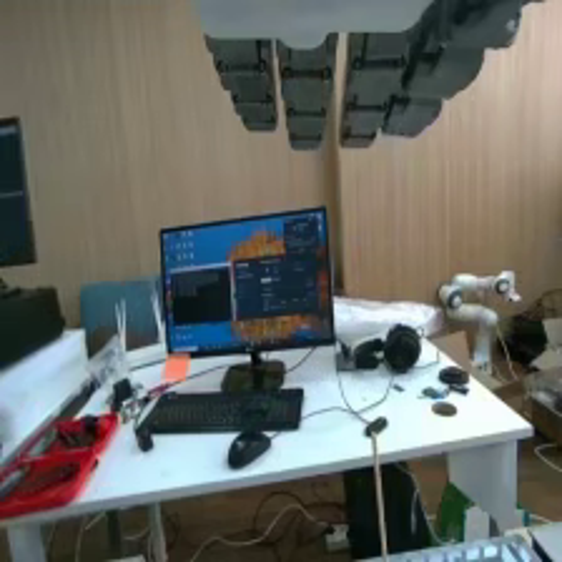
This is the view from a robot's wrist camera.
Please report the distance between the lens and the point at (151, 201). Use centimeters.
~271.4 centimeters
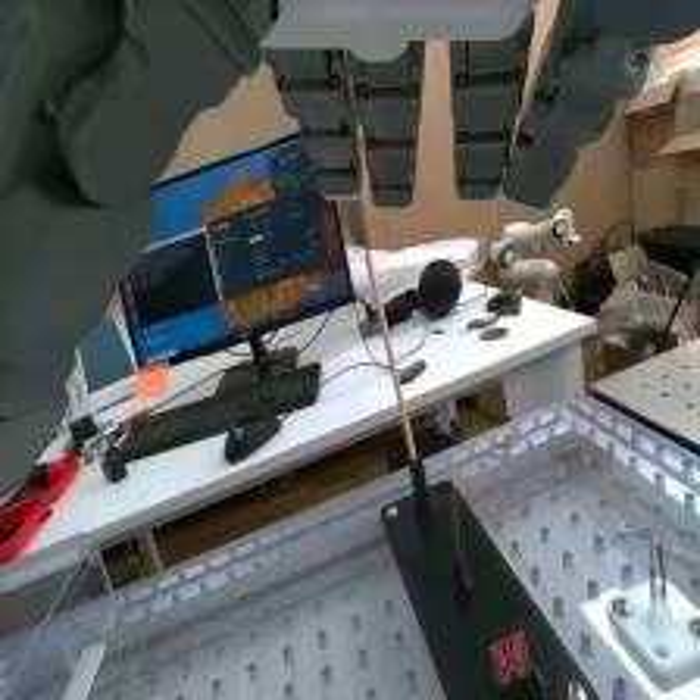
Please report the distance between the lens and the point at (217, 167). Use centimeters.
~100.0 centimeters
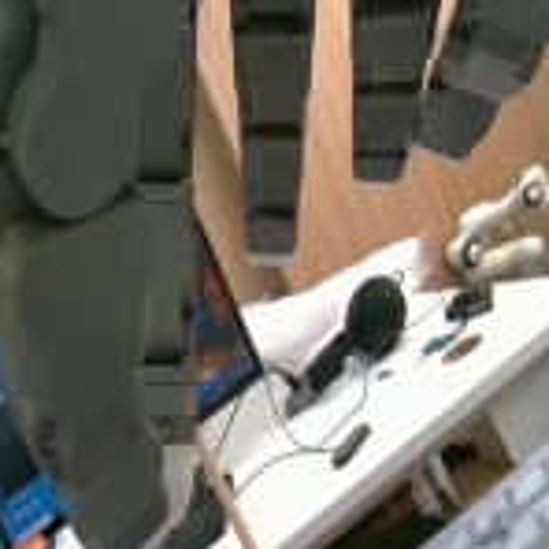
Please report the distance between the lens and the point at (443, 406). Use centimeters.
~59.1 centimeters
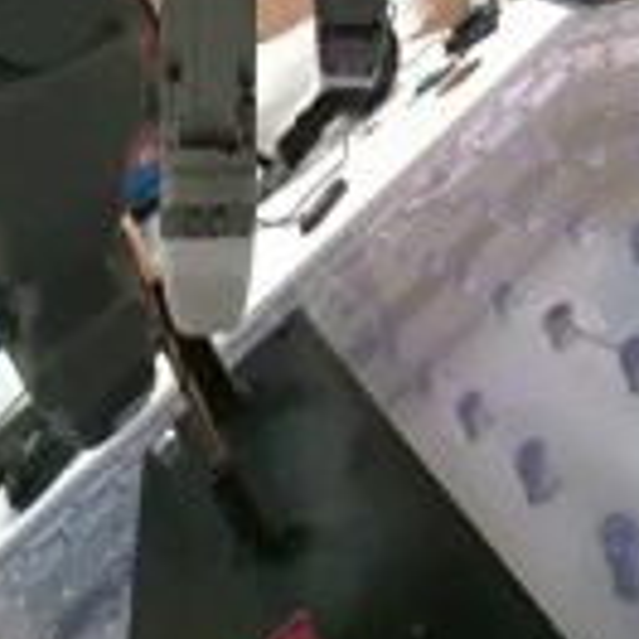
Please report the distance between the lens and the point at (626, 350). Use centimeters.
~12.5 centimeters
